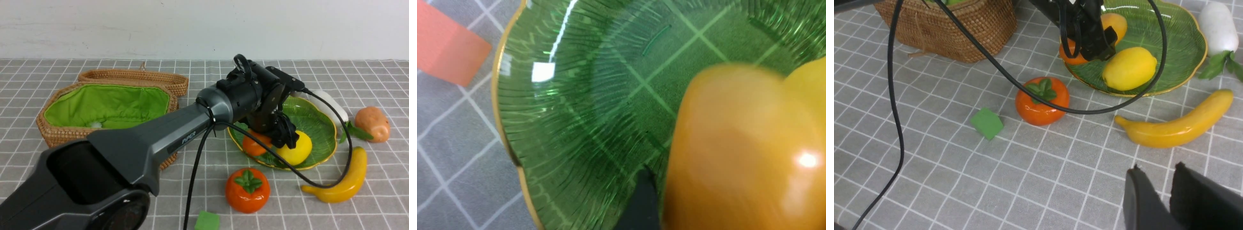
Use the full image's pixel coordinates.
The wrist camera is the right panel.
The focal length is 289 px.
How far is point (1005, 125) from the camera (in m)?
0.49
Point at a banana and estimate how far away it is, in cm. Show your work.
Position in the image: (1179, 124)
Edges: (1127, 135), (1227, 110)
Size in the image = sqrt((1227 - 1127)^2 + (135 - 110)^2) = 103 px
True size: about 15.3 cm
Distance = focal length * true size / size in the image = 289 * 15.3 / 103 = 42.9 cm
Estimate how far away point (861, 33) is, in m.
0.67
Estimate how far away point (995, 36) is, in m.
0.55
